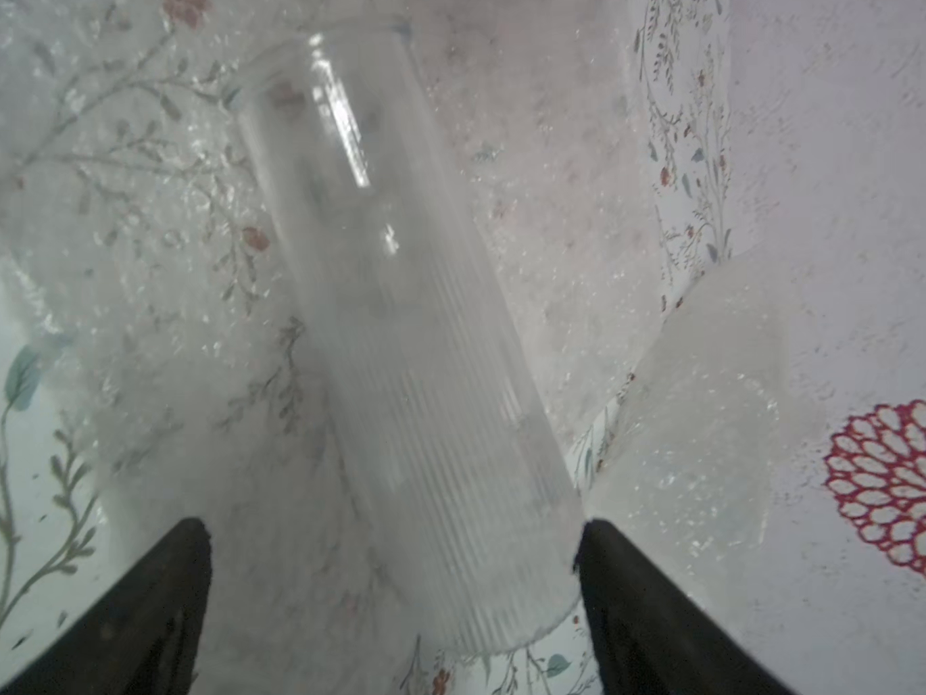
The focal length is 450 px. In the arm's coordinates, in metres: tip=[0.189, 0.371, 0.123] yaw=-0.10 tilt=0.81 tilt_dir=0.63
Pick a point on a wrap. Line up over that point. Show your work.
Wrap: at (104, 175)
Where the gripper would land: (233, 437)
Offset right in the picture ≈ -0.046 m
Offset up in the picture ≈ 0.088 m
Picture right, in the arm's axes = (cos(yaw), sin(yaw)) = (cos(-0.10), sin(-0.10)) = (0.995, -0.100)
Picture up, in the arm's axes = (-sin(yaw), cos(yaw)) = (0.100, 0.995)
Move = offset right × picture right + offset up × picture up = -0.046 × (0.995, -0.100) + 0.088 × (0.100, 0.995) = (-0.037, 0.092) m
New position = tip + move = (0.189, 0.371) + (-0.037, 0.092) = (0.152, 0.463) m
Distance to move = √((-0.037)² + 0.092²) = 0.099 m
Lined up to begin with (within 0.02 m)? 0.099 ≥ 0.02, so no
